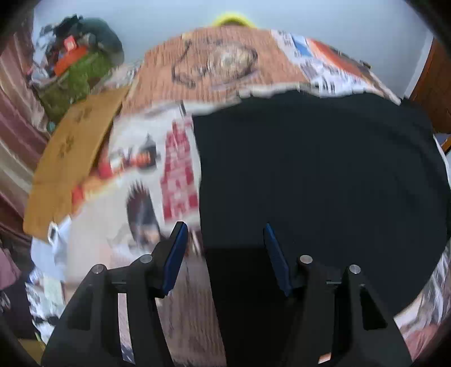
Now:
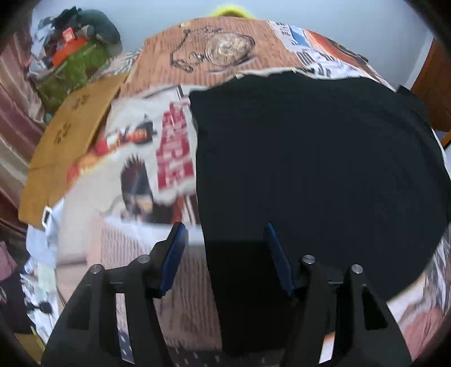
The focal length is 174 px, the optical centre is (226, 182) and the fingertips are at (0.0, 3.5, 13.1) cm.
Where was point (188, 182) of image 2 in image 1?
[193, 215]
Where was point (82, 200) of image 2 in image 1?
[89, 226]
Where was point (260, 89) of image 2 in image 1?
[264, 108]
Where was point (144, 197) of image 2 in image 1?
[151, 228]
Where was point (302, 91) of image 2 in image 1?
[306, 107]
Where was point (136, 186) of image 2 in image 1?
[142, 216]
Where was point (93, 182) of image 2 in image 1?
[99, 208]
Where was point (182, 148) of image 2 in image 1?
[186, 177]
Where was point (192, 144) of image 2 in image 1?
[196, 173]
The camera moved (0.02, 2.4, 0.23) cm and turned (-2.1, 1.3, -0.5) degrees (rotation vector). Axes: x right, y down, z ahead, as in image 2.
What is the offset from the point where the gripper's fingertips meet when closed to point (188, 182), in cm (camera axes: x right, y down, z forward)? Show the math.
Same point in image 1: (193, 215)
Lens distortion: small
With the camera's turn undone = (193, 215) rotated by (2.1, -1.3, 0.5) degrees = (189, 208)
Parallax in y = 208 - 182 = 26 px
Pixels from centre = 208 - 182 = 26 px
Depth = (focal length × move down - pixels from centre × move ahead) / parallax = (174 × 2.4 - 26 × 0.23) / 26 = (417.6 - 5.98) / 26 = 411.62 / 26 = 15.8 cm
Right of the camera = (x - centre x) × depth / focal length = (188 - 226) × 15.8 / 174 = -3.5 cm
Down from the camera = (y - centre y) × depth / focal length = (182 - 182) × 15.8 / 174 = 0.0 cm
Offset = (right, down, depth) - fingertips = (-3.5, 0.0, 15.8) - (0.0, 3.5, 13.1) = (-3.5, -3.5, 2.7) cm
If I closed now, would that point be between the fingertips? no
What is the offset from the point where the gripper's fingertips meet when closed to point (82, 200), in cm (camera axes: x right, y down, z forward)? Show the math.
Same point in image 1: (89, 226)
Lens distortion: too large to triangulate
Depth by eye ≈ 15.0 cm
Right of the camera ≈ -16.8 cm
Down from the camera ≈ 2.1 cm
Offset = (right, down, depth) - fingertips = (-16.8, 2.1, 15.0) - (0.0, 3.5, 13.1) = (-16.8, -1.4, 1.9) cm
If I closed now, would that point be between the fingertips? no
